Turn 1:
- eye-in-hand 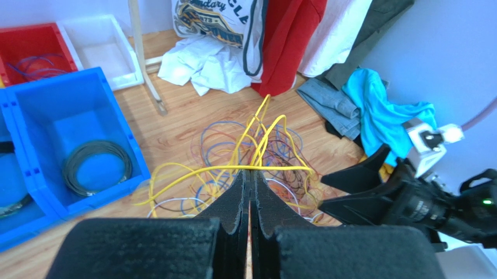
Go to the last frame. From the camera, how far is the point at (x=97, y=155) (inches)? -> 20.4 in.
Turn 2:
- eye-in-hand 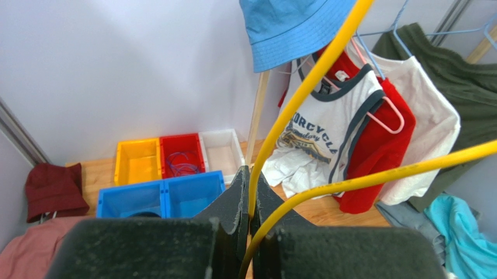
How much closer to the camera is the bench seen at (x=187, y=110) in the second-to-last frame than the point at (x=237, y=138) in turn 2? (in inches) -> 8.0 in.
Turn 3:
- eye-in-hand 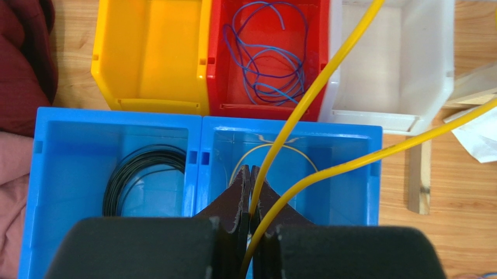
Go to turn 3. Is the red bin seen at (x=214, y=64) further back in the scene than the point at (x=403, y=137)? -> No.
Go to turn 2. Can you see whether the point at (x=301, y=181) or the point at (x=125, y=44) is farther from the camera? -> The point at (x=301, y=181).
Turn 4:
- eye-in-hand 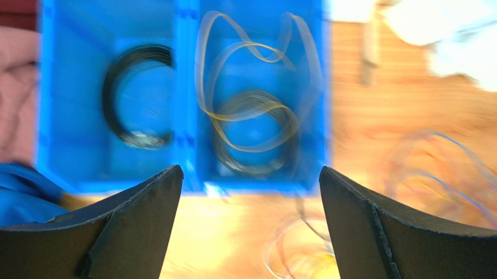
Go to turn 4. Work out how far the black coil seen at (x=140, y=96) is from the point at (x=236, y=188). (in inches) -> 7.9 in.
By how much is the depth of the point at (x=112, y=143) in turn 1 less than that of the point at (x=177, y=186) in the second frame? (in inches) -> 5.6 in.
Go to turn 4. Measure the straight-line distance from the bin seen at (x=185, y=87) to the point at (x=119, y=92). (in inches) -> 6.5 in.
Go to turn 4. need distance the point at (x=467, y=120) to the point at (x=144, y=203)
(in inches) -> 18.4 in.
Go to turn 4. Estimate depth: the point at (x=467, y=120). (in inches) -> 14.9 in.
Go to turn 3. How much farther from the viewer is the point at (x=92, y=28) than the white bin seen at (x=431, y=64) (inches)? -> 3.4 in.
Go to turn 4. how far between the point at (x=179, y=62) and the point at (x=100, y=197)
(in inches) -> 9.4 in.
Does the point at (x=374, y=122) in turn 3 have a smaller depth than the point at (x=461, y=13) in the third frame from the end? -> Yes.
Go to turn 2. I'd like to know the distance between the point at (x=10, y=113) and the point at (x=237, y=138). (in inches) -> 23.2 in.
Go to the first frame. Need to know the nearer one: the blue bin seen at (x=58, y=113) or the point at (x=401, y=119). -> The blue bin seen at (x=58, y=113).
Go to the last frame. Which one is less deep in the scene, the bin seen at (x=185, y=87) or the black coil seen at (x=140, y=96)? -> The bin.
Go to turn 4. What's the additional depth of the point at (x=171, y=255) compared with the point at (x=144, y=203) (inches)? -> 10.4 in.
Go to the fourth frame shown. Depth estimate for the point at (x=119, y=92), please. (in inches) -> 14.4 in.
